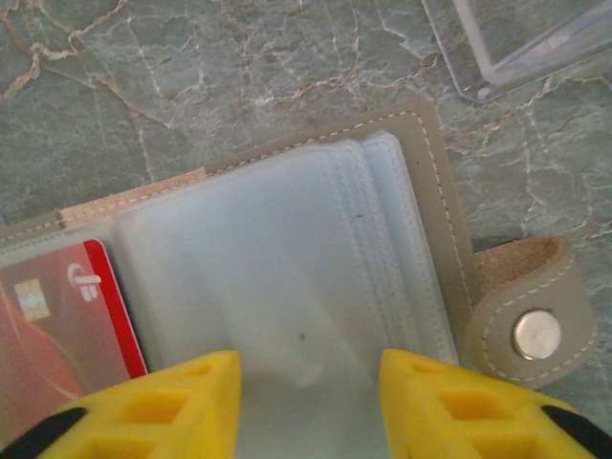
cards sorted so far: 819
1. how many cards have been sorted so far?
819 cards have been sorted so far.
2. Camera distance of the spot at pixel 203,197? (in centimeters)
Roughly 9 cm from the viewpoint.
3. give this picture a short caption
open card holder on a veined stone-look surface
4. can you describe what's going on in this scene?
an open card holder with clear plastic sleeves lies on a grey-green veined surface, with a red card showing at the left. its stitched strap has a metal fastener, and part of a clear plastic object shows at the top right. two yellow gripper fingers reach in from the bottom edge.
5. Let me know the depth of the round metal snap at 536,334. (in centimeters)
7 cm, roughly.
6. The spot at pixel 60,213 closer than 25 cm to the lens? Return a boolean.
true
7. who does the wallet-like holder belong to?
can't tell from the photo
